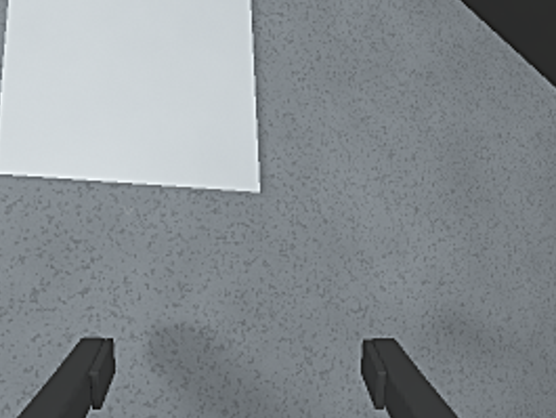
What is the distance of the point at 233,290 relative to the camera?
200 millimetres

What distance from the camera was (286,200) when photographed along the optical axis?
0.725 feet

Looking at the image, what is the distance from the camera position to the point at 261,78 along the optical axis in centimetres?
22.7

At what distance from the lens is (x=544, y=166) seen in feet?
1.047

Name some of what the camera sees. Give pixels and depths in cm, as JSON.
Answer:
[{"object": "tile", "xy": [124, 70], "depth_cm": 19.0}]

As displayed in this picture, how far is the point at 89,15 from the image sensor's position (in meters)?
0.187

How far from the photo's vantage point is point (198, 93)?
0.204 meters
